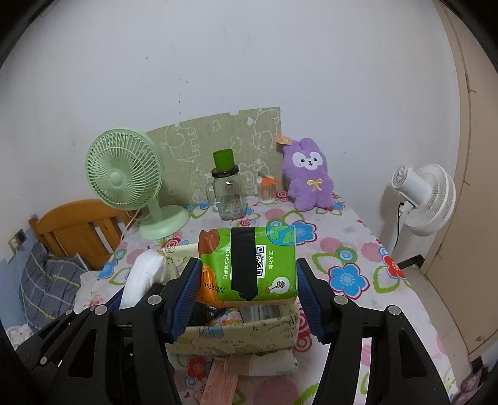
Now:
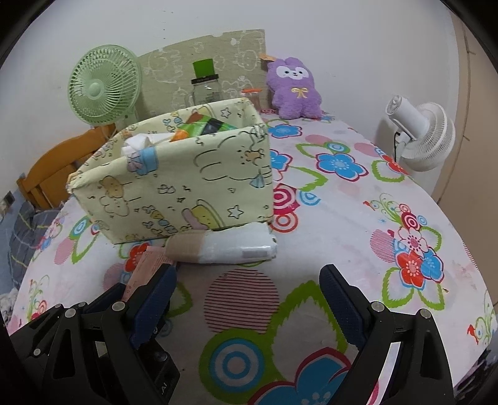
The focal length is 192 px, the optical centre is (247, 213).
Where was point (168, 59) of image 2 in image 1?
[185, 137]
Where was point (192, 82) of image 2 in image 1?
[213, 175]
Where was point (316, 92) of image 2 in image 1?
[329, 180]
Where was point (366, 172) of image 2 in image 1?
[367, 285]
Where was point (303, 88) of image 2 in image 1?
[318, 179]
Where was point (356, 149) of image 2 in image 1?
[362, 254]
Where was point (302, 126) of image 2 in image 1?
[316, 223]
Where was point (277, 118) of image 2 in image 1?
[293, 209]
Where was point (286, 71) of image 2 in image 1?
[302, 159]
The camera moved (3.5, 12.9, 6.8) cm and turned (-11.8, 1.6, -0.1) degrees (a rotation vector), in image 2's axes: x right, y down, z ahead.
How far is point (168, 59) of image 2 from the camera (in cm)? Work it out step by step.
In image 1: (185, 137)
Lens distortion: too large to triangulate
Depth by eye ≈ 40.9 cm
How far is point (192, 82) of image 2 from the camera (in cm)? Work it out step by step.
In image 1: (213, 175)
Lens distortion: too large to triangulate
Depth by eye ≈ 37.2 cm
